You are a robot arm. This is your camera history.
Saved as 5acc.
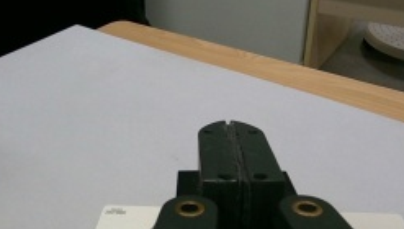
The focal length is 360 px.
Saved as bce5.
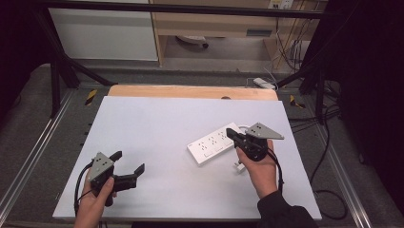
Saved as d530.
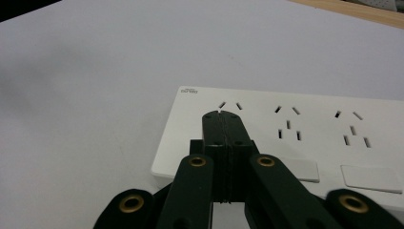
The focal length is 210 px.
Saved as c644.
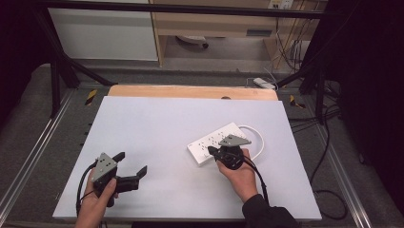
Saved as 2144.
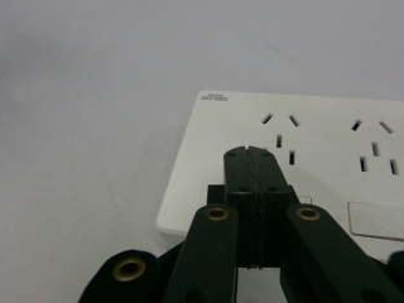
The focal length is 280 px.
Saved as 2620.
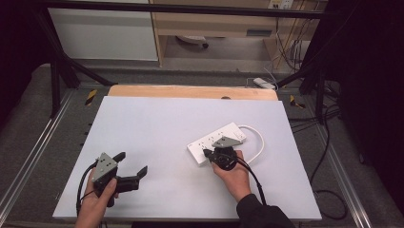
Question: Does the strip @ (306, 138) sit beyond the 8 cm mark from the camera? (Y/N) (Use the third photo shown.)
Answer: Y

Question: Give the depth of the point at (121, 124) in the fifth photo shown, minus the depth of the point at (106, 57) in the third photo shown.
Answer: -8.2 cm

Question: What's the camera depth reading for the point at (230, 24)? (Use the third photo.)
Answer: ~30.0 cm

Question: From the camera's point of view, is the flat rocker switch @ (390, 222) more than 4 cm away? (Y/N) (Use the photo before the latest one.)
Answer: Y

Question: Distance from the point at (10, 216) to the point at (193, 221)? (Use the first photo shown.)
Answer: ~27.8 cm

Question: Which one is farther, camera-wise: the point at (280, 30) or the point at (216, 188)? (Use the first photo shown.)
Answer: The point at (280, 30)

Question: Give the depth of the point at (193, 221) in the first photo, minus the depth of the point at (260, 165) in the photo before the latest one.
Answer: -2.1 cm

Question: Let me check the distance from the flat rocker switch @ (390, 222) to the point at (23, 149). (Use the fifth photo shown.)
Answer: ~20.9 cm

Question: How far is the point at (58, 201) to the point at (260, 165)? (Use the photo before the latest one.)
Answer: ~12.3 cm

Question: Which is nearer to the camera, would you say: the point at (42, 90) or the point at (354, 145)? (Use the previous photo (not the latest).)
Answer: The point at (354, 145)

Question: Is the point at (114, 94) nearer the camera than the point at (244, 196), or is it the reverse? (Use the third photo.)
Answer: The point at (244, 196)

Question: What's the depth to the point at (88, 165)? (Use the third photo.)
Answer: ~17.1 cm

